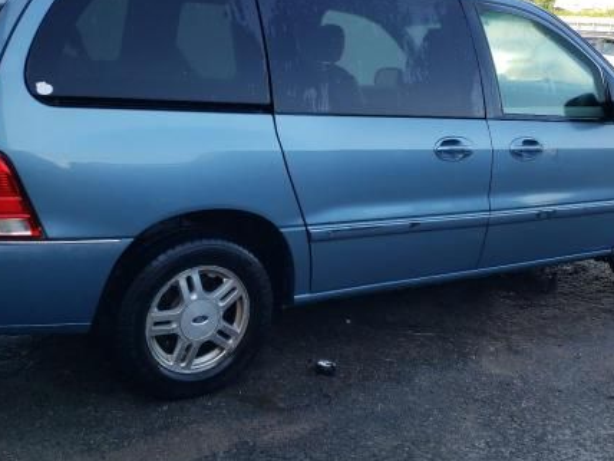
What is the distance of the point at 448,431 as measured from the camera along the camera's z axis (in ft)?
9.60

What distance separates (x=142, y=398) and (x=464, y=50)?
2.19 metres

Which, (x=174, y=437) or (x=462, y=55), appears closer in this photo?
(x=174, y=437)

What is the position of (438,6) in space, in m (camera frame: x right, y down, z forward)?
(0.64, -1.09, 3.53)

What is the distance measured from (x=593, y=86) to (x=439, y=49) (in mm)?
1094

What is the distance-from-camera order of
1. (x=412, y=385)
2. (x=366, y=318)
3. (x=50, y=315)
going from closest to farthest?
(x=50, y=315) → (x=412, y=385) → (x=366, y=318)

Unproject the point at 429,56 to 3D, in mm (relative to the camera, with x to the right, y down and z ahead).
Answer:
(583, -826, 3446)

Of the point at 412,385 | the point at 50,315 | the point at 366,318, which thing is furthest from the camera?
the point at 366,318

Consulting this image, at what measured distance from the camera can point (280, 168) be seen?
2.95 meters

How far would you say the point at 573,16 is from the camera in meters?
43.7

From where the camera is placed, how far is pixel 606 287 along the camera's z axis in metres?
4.68

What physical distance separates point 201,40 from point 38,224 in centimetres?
95

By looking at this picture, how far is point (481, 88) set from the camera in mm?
3562

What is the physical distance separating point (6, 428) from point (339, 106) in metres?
1.84

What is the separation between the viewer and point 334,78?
3146 mm

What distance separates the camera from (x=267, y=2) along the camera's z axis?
9.92 feet

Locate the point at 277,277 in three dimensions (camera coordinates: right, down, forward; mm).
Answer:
(-130, 209, 3250)

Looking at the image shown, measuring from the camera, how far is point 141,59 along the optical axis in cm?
270

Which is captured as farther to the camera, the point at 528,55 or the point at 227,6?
the point at 528,55

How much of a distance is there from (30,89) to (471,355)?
235 centimetres

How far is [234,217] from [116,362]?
73cm

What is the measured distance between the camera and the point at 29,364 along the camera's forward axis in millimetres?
3320
